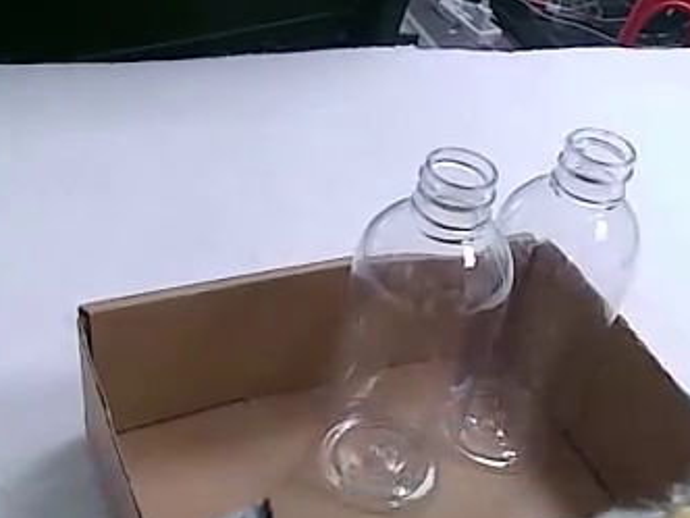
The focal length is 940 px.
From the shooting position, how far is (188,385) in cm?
29.8

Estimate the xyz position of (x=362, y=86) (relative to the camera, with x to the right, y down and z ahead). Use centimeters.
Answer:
(0.9, -8.8, 49.1)

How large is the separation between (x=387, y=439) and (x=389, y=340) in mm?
69

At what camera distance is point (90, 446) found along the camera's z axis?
0.946 ft

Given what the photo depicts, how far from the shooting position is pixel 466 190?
0.235 meters

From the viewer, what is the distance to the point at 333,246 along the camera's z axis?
38.7cm

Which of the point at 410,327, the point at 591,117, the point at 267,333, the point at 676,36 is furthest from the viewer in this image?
the point at 676,36

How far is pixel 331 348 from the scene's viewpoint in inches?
12.53

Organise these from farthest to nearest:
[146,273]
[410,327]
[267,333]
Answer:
1. [146,273]
2. [267,333]
3. [410,327]

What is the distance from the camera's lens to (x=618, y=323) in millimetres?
295

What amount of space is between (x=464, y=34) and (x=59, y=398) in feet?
6.115

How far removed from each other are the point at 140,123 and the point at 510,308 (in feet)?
0.736

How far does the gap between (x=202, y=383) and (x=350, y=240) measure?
0.377ft

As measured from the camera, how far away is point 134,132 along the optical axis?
429 mm

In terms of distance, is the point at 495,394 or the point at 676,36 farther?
the point at 676,36

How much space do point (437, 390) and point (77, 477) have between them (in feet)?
0.370

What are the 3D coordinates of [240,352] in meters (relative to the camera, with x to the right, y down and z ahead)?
(-0.034, 0.030, 0.300)

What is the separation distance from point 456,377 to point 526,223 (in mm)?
53

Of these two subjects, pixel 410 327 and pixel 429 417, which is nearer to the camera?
pixel 410 327

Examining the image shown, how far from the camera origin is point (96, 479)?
0.282 m

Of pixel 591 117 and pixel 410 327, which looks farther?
pixel 591 117

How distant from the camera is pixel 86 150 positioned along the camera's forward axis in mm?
414

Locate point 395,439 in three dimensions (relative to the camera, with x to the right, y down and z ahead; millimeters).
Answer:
(17, 60, 310)
